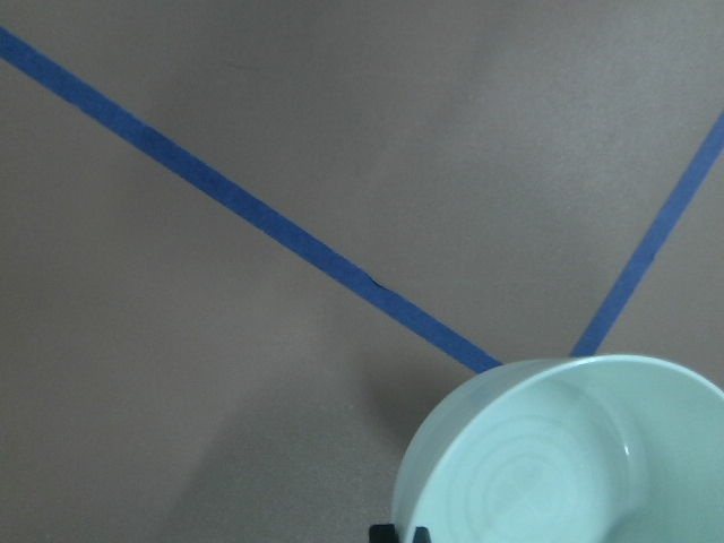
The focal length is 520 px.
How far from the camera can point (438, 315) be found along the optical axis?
0.23 meters

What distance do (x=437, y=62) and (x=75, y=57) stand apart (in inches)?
5.62

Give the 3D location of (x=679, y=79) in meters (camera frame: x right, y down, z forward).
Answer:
(0.140, -0.086, 0.231)

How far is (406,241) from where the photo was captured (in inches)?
8.76

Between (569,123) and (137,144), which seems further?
(569,123)

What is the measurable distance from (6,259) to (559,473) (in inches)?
9.09

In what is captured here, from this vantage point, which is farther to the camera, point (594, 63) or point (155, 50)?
point (594, 63)

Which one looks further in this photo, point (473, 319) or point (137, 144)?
point (473, 319)

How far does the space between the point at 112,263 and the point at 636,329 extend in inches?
8.94

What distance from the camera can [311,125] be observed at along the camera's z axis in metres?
0.21

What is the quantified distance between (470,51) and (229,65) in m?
0.10

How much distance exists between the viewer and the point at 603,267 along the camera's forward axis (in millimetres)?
234

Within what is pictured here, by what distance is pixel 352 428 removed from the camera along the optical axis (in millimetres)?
226

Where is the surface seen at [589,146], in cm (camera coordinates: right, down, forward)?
(9.9, -5.5, 22.9)

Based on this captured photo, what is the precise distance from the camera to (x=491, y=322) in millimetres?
229

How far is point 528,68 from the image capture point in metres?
0.22

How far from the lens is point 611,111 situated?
22.9 cm

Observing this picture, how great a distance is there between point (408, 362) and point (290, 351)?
51 mm

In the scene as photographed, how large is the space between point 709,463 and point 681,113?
0.15 m

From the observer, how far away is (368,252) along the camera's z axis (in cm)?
22.1

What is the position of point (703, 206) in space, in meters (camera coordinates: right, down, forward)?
(0.154, -0.030, 0.237)
